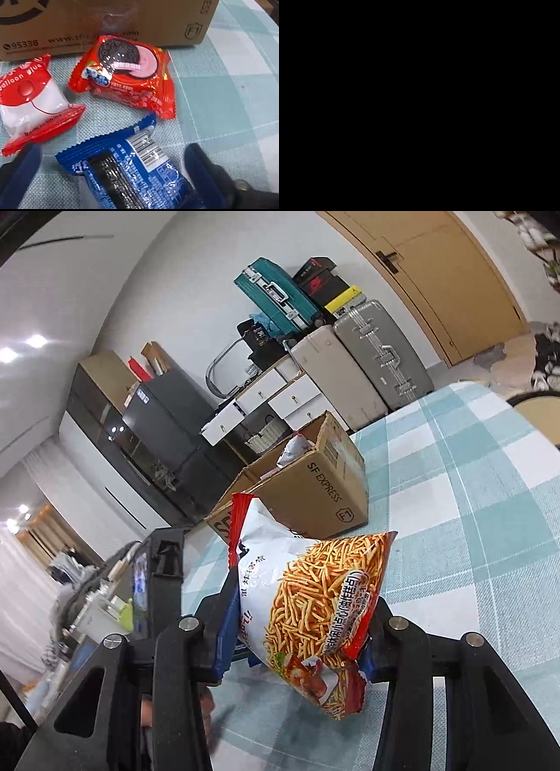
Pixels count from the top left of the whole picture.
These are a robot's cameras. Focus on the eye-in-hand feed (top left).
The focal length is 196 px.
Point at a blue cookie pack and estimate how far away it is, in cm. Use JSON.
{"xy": [133, 191], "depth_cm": 10.5}
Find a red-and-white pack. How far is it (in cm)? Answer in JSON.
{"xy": [32, 100], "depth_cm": 14.4}
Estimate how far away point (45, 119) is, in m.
0.14
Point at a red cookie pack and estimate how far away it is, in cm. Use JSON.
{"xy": [127, 78], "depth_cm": 15.7}
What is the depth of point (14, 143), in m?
0.13
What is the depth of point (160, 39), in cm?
20.0
